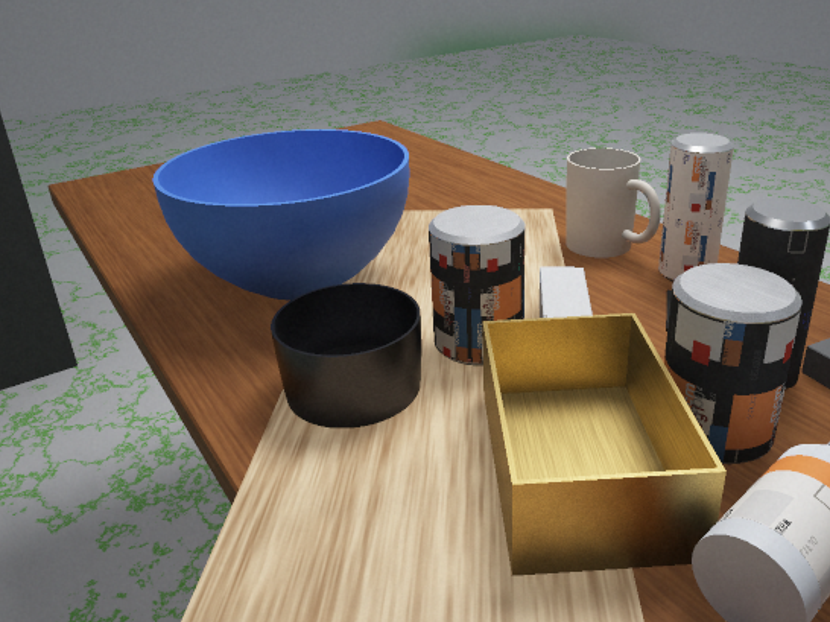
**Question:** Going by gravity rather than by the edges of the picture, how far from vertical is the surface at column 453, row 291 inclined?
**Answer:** about 0°

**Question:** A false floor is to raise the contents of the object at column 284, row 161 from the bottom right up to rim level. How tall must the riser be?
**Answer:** about 11.6cm

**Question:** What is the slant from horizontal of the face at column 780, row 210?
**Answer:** about 0°

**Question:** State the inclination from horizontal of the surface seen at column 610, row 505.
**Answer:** about 90°

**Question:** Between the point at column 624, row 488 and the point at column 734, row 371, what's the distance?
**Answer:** about 11.2cm

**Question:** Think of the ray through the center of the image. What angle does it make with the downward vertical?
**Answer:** about 61°

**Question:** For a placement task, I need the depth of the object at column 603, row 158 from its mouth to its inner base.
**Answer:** about 8.8cm

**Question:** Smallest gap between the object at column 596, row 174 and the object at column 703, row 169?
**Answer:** about 0.5cm

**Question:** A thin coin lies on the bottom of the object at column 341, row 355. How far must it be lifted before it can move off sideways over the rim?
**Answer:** about 5.4cm

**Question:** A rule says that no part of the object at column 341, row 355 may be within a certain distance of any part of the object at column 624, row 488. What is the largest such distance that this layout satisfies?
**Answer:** about 4.6cm

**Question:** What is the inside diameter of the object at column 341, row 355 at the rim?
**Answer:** about 10.3cm

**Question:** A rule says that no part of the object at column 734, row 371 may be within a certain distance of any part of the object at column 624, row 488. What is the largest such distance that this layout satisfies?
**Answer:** about 0.7cm

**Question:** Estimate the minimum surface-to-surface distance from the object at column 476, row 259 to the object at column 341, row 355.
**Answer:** about 2.1cm

